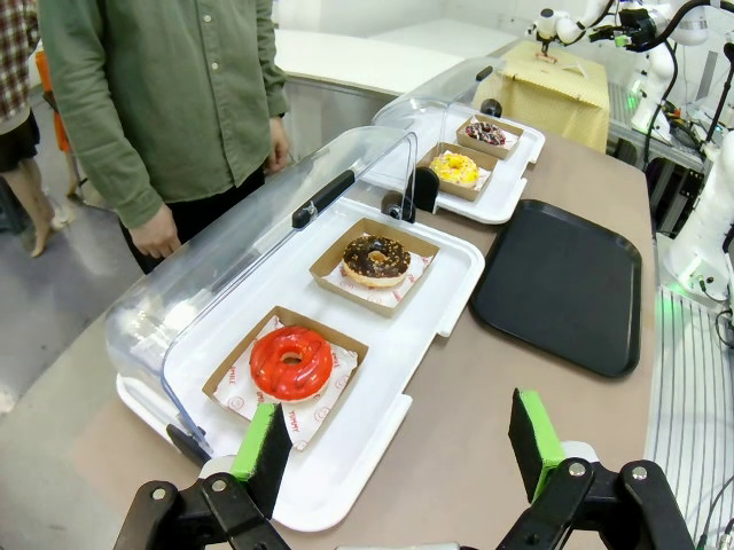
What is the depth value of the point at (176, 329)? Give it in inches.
11.1 inches

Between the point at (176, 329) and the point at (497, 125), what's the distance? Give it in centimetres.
90.9 centimetres

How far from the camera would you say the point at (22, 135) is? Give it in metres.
1.475 metres

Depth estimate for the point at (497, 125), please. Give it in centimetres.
94.3 centimetres

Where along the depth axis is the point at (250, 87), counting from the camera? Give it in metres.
0.674 metres

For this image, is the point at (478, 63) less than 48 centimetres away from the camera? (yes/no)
No

